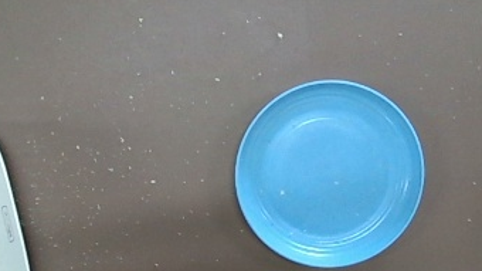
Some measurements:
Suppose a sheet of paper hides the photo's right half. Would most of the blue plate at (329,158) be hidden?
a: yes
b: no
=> a
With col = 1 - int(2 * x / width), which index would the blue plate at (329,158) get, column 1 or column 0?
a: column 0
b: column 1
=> a
